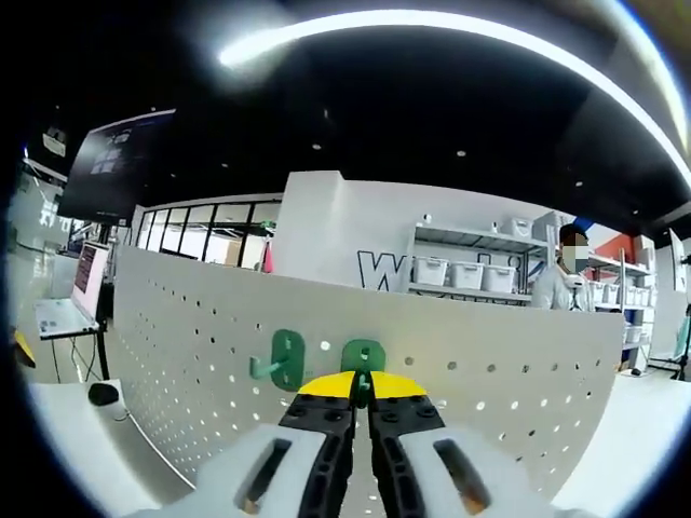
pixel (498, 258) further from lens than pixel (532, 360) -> yes
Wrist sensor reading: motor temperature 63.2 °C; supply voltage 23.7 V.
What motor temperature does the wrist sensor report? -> 63.2 °C.
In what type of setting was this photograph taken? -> An indoor workshop or laboratory space.
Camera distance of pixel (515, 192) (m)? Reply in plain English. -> Depth: 2.5 meters.
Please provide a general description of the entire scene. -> A gripper with yellow-tipped jaws is positioned in front of a pale perforated board on which two green hook-like pieces are mounted. Behind the board are shelves holding white bins, a person in light-coloured clothing, and a white wall with large lettering. A laptop and a dark wall-mounted screen are visible on the left, beneath a black ceiling with bright curved lights.
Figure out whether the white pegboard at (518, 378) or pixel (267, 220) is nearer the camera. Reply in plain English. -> The white pegboard at (518, 378) is nearer.
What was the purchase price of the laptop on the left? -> The price of the laptop cannot be determined from the photograph.
